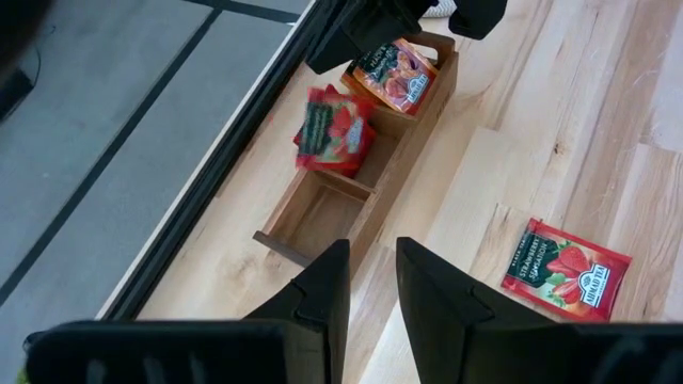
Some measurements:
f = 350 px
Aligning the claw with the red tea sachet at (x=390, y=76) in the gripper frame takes 31 mm to the right and 50 mm up.
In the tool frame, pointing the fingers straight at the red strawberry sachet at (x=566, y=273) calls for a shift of 164 mm to the right and 94 mm down.
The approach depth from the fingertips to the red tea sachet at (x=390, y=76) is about 237 mm.
